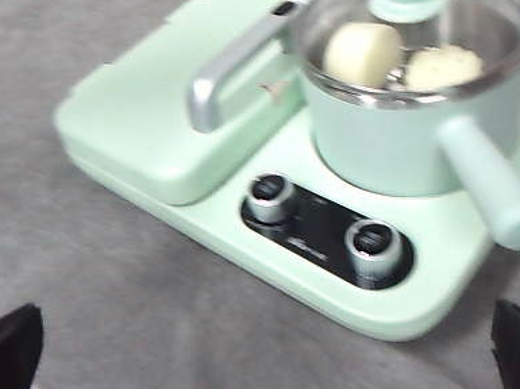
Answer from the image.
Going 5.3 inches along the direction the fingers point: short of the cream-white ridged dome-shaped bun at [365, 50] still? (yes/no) yes
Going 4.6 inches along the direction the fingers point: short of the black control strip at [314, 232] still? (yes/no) yes
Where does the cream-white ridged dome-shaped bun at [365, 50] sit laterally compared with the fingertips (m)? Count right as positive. 0.070
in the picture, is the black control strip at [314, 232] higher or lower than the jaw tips higher
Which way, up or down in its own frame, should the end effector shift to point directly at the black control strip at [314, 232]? down
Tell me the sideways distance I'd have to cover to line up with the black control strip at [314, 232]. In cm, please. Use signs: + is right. 3.2
